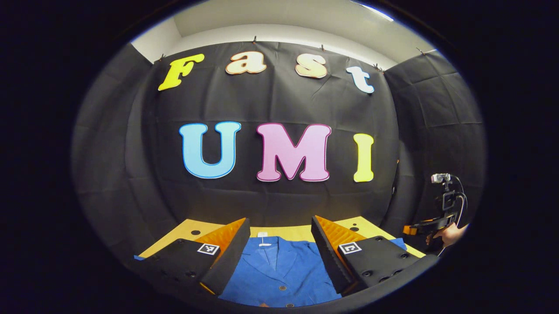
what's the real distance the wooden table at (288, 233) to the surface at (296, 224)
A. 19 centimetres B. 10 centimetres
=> B.
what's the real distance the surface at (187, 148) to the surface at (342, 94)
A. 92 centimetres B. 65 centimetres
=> A.
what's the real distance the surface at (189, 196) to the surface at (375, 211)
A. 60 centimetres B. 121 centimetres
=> B.
